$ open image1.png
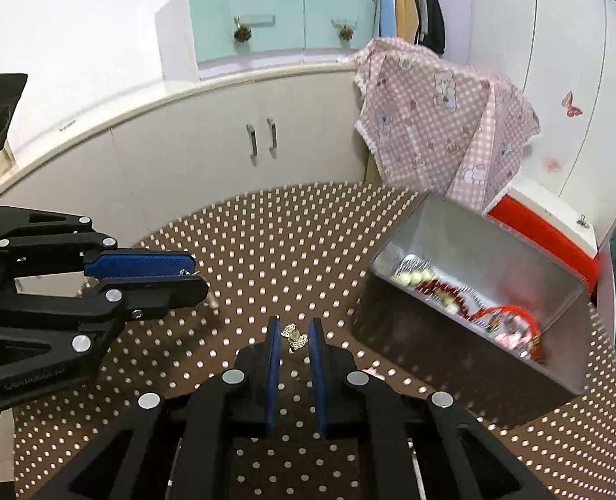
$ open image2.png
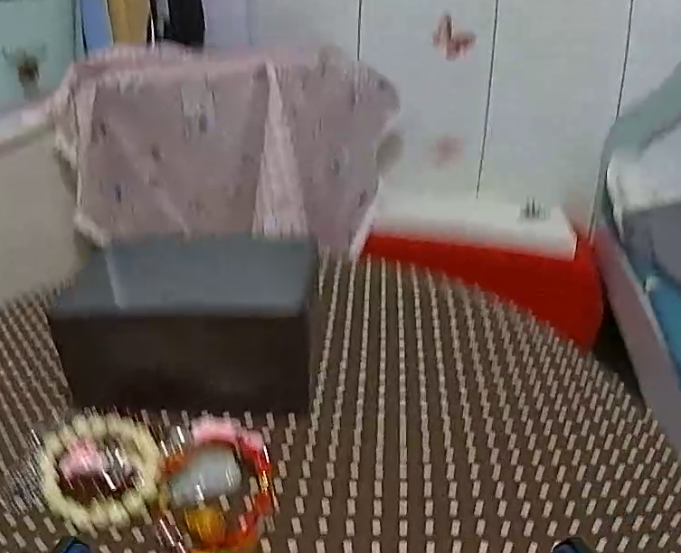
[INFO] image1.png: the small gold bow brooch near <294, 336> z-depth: 17 cm
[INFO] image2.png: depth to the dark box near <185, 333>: 27 cm
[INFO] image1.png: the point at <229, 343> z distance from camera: 17 cm
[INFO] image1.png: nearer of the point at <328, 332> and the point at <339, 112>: The point at <328, 332>
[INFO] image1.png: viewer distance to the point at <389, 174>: 98 cm
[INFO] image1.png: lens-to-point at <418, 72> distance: 70 cm
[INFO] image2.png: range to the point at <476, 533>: 22 cm
